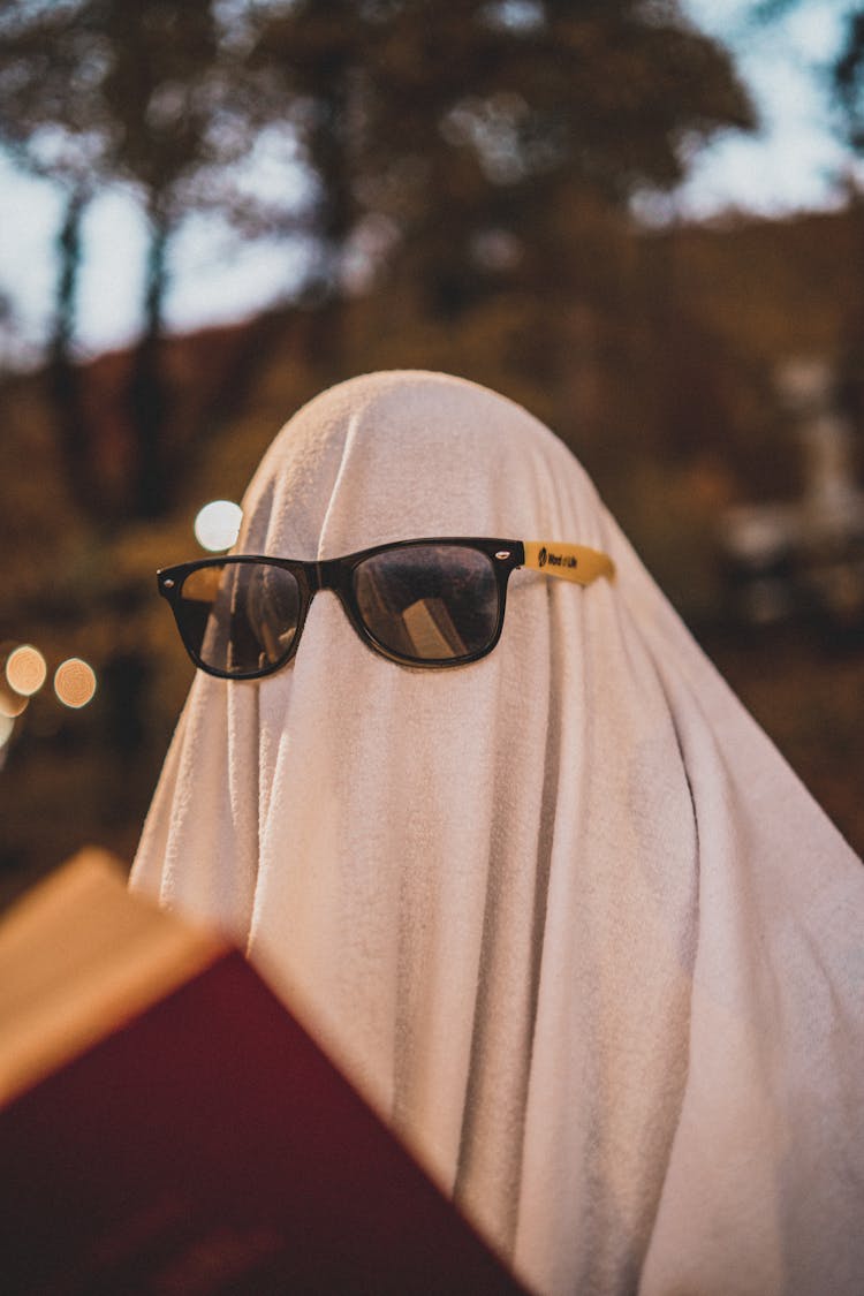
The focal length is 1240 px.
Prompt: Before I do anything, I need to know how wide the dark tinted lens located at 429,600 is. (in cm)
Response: Approximately 5.6 cm

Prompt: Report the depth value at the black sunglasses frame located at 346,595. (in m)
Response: Approximately 0.477 m

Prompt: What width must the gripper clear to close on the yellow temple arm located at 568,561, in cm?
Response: Approximately 1.4 cm

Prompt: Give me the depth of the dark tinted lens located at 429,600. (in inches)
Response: Approximately 18.7 in

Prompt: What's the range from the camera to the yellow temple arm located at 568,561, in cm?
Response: Approximately 49.9 cm

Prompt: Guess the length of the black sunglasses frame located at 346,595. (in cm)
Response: Approximately 12.9 cm

